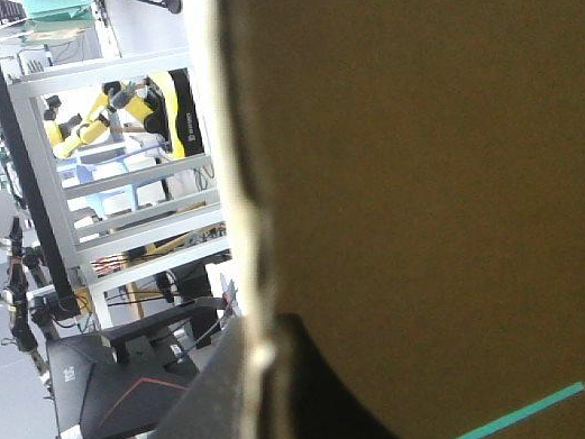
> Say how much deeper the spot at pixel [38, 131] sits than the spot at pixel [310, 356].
The spot at pixel [38, 131] sits 1.97 m further back.
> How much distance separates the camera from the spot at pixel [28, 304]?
Depth: 2.12 m.
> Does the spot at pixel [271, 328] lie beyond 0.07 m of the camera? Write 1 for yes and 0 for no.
1
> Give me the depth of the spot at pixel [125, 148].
I'd say 4.37 m.
